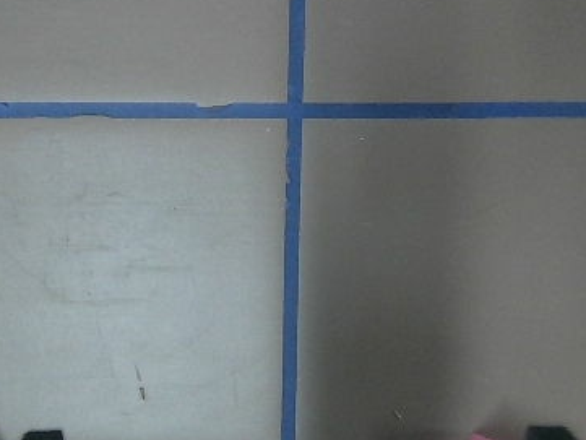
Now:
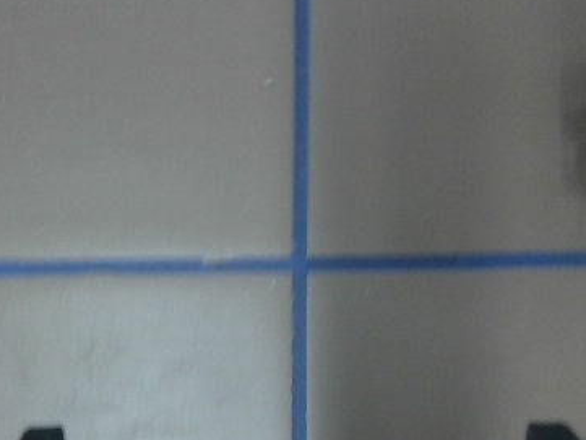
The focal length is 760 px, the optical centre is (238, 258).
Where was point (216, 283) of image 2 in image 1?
[210, 128]
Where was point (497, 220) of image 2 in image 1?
[492, 68]
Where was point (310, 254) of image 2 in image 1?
[305, 101]
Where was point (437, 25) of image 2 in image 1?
out of view
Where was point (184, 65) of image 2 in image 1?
out of view
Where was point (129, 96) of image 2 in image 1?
out of view
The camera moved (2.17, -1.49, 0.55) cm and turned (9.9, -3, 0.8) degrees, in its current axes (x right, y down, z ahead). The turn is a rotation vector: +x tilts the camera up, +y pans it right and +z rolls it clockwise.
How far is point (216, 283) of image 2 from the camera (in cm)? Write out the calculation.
In image 1: (210, 128)
Lens distortion: small
Corrected for the turn = (210, 128) rotated by (-9.9, 3, -0.8) degrees = (249, 261)
Parallax in x = 249 - 216 = 33 px
Pixels from centre = 249 - 238 = 11 px
Depth = (focal length * move right - pixels from centre * move ahead) / parallax = (760 * 2.17 - 11 * 0.55) / 33 = (1649.2 - 6.05) / 33 = 1643.15 / 33 = 49.8 cm
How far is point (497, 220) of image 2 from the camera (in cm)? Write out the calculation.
In image 1: (492, 68)
Lens distortion: small
Corrected for the turn = (492, 68) rotated by (-9.9, 3, -0.8) degrees = (528, 197)
Parallax in x = 528 - 497 = 31 px
Pixels from centre = 528 - 238 = 290 px
Depth = (focal length * move right - pixels from centre * move ahead) / parallax = (760 * 2.17 - 290 * 0.55) / 31 = (1649.2 - 159.5) / 31 = 1489.7 / 31 = 48.1 cm
